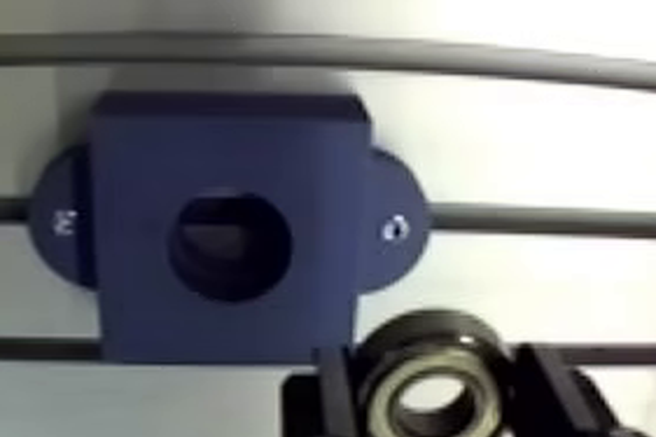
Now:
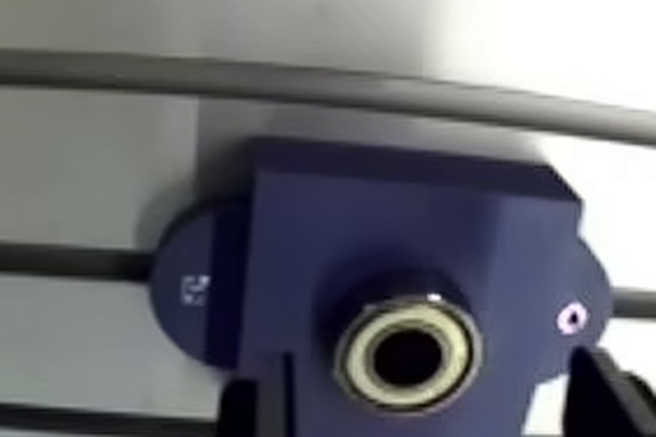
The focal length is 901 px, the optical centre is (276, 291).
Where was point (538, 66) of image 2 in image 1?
[342, 13]
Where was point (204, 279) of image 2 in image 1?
[72, 213]
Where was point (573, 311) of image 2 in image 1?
[396, 225]
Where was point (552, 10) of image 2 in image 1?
out of view
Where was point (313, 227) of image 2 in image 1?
[149, 161]
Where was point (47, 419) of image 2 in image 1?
out of view
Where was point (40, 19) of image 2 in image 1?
out of view
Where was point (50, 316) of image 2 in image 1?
out of view
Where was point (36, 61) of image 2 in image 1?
out of view
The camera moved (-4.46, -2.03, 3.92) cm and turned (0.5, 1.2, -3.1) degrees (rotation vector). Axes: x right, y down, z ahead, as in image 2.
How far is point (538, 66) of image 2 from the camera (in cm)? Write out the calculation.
In image 1: (342, 13)
Lens distortion: too large to triangulate
Depth by eye ≈ 20.2 cm
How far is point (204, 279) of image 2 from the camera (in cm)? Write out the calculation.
In image 1: (72, 213)
Lens distortion: small
Without the rotation = (72, 213) rotated by (-0.5, -1.2, 3.1) degrees = (57, 209)
Shift in x = 57 - 204 = -147 px
Pixels from centre = 57 - 276 = -219 px
Depth = (focal length · move right - pixels from centre · move ahead) / shift = (901 · (-4.46) - (-219) · 3.92) / (-147) = (-4018.46 - (-858.48)) / (-147) = -3159.98 / (-147) = 21.5 cm
